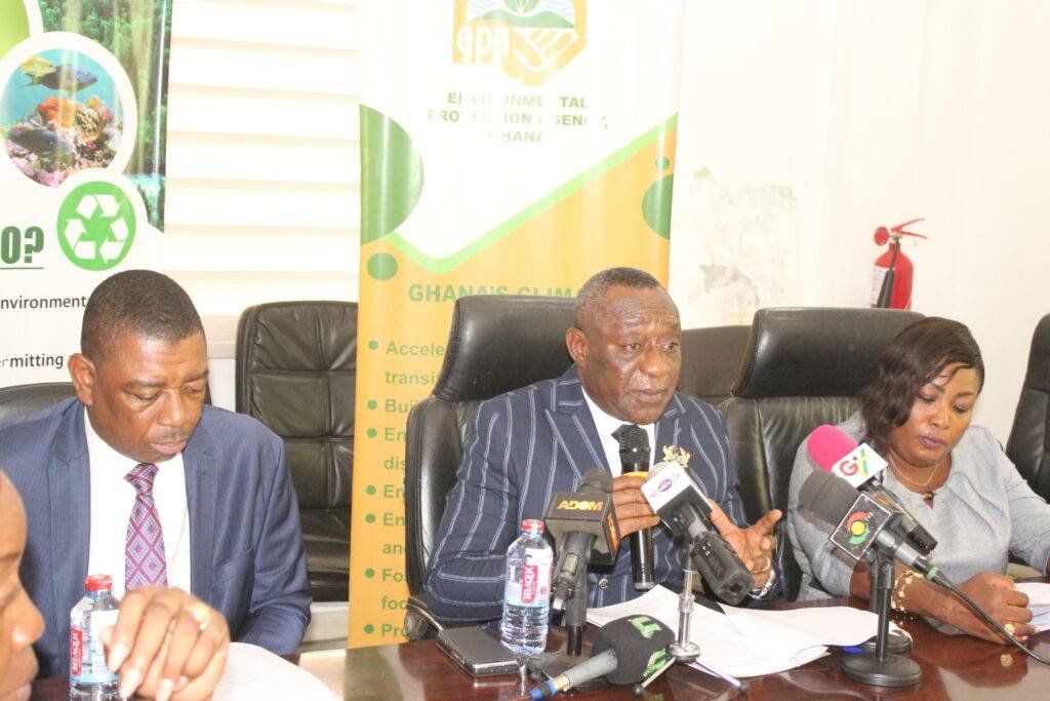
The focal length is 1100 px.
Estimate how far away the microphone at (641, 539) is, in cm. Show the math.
Edges: (629, 424), (651, 588)
True span parallel to the image plane ~ 32.9 cm
Apparent span = sqrt((651 - 629)**2 + (588 - 424)**2) = 165 px
Distance = focal length * true span / apparent span = 1100 * 32.9 / 165 = 219.3 cm
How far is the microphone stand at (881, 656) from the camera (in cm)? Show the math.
Edges: (877, 554), (913, 686)
True span parallel to the image plane ~ 23.7 cm
Apparent span = sqrt((913 - 877)**2 + (686 - 554)**2) = 137 px
Distance = focal length * true span / apparent span = 1100 * 23.7 / 137 = 190.3 cm
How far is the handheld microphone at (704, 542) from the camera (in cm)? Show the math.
Edges: (654, 467), (747, 597)
True span parallel to the image plane ~ 25.9 cm
Apparent span = sqrt((747 - 654)**2 + (597 - 467)**2) = 160 px
Distance = focal length * true span / apparent span = 1100 * 25.9 / 160 = 178.1 cm
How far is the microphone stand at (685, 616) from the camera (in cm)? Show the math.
Edges: (683, 570), (688, 663)
True span parallel to the image plane ~ 15.9 cm
Apparent span = sqrt((688 - 683)**2 + (663 - 570)**2) = 93 px
Distance = focal length * true span / apparent span = 1100 * 15.9 / 93 = 188.1 cm
